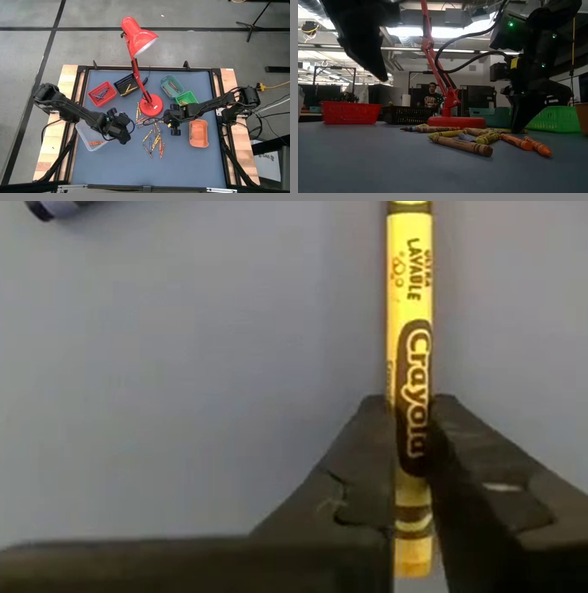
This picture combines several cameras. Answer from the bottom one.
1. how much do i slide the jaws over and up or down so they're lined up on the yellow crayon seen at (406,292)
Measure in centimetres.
left 0.2 centimeters, up 3.0 centimeters
